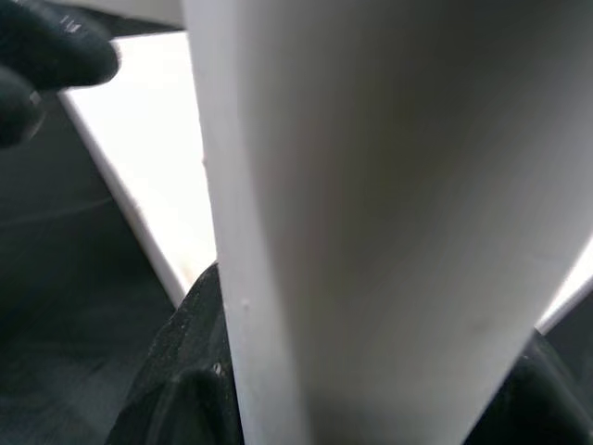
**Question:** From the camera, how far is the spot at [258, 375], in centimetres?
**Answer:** 6.2 centimetres.

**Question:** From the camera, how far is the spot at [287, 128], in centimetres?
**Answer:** 5.2 centimetres.

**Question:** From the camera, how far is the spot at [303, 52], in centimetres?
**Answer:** 4.7 centimetres.

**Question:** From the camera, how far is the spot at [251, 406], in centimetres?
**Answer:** 6.4 centimetres.

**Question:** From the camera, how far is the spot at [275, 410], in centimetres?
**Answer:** 6.2 centimetres.

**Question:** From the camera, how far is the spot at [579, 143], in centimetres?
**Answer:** 5.0 centimetres.

